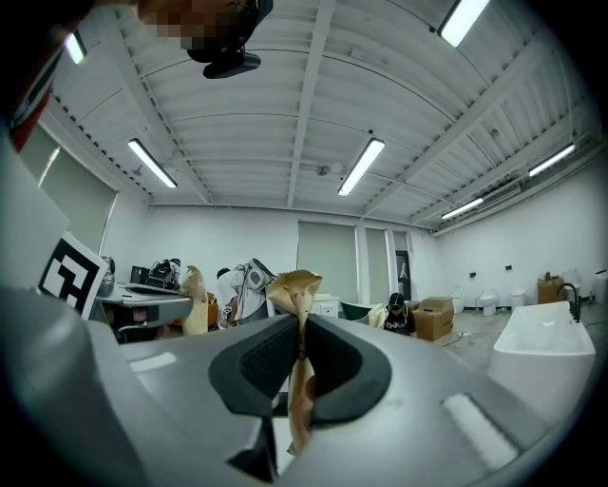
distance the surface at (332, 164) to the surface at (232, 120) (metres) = 1.40
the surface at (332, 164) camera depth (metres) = 1.76
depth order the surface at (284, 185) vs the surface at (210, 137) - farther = surface at (284, 185)
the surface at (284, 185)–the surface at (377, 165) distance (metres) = 1.71
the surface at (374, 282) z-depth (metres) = 3.38
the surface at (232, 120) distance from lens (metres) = 1.32
